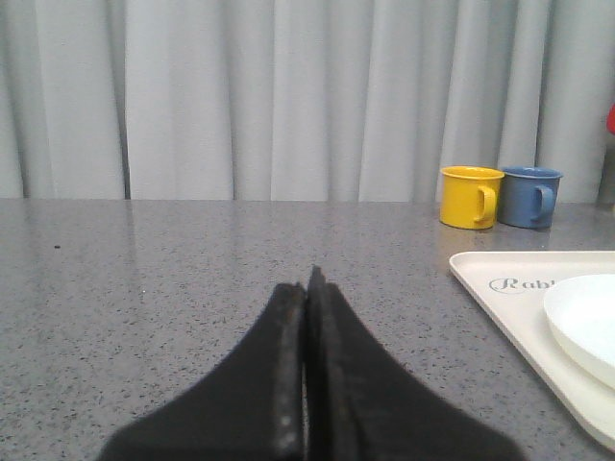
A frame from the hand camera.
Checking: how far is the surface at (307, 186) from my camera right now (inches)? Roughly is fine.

28

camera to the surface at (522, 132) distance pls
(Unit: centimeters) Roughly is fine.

70

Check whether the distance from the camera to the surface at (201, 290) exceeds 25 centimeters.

Yes

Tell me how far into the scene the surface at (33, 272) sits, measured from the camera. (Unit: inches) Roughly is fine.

17

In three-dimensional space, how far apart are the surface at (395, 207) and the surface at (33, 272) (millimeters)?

466

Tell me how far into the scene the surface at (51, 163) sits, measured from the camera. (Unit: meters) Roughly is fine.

0.69

